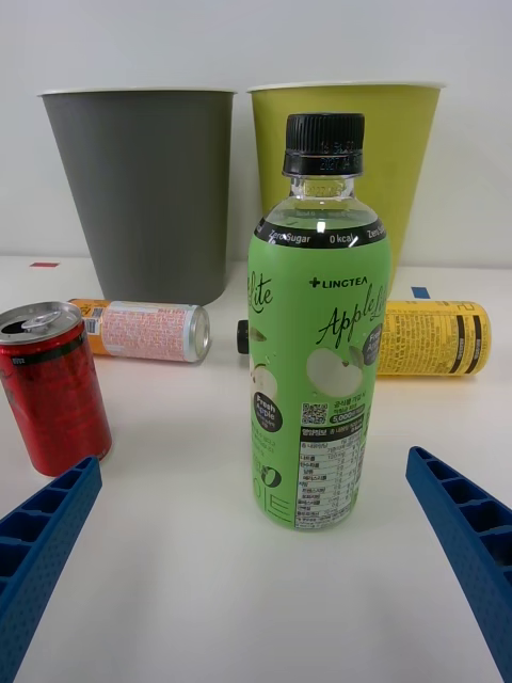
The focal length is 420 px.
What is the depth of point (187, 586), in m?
0.211
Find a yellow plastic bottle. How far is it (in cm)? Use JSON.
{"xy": [432, 338], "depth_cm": 33.1}
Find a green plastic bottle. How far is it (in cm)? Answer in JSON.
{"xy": [314, 395], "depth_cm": 18.4}
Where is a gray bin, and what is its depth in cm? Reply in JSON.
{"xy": [144, 193], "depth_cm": 40.8}
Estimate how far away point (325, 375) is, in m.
0.179
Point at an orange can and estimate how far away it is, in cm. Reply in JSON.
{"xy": [144, 329], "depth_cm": 37.1}
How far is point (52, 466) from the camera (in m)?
0.266
